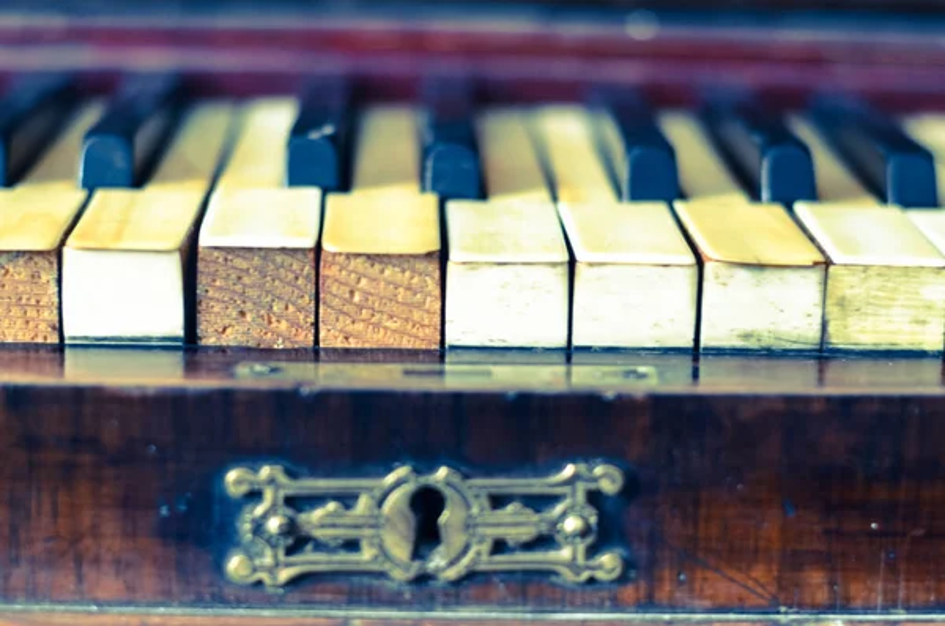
The camera is separated from the worn ivory key @ 260,243 by 41 cm.
The longest side of the key lock is approximately 7 cm.
The real width of the worn ivory key @ 260,243 is roughly 2 cm.
Straight-line distance, the key lock @ 418,524 to the worn ivory key @ 260,243: 6 cm.
